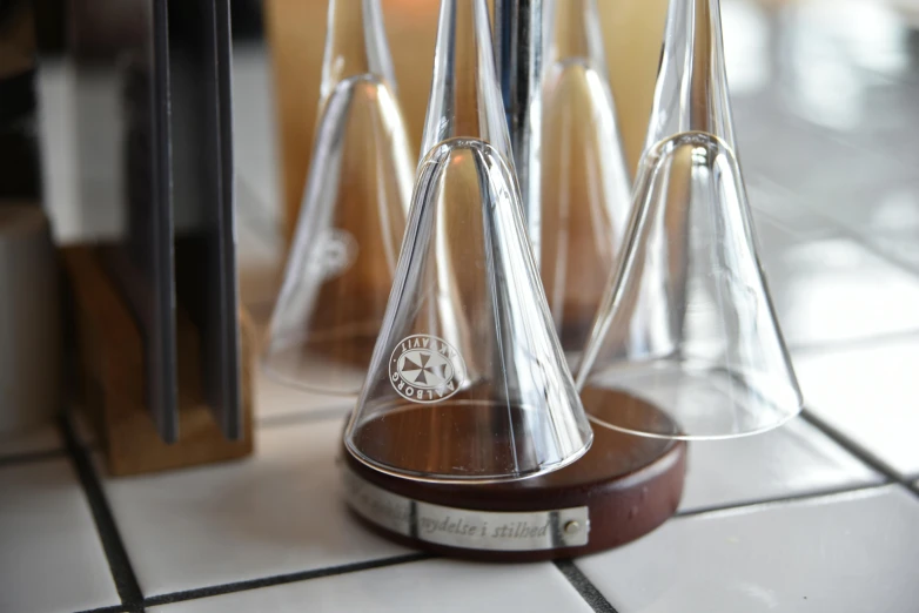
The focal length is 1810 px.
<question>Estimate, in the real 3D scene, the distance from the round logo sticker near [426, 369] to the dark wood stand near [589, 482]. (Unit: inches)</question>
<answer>2.3 inches.</answer>
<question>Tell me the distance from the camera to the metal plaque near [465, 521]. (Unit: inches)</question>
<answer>19.4 inches.</answer>
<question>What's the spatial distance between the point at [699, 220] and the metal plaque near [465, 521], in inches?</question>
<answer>4.1 inches.</answer>
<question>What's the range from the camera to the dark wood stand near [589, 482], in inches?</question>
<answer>19.4 inches.</answer>
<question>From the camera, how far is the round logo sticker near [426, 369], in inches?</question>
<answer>18.6 inches.</answer>
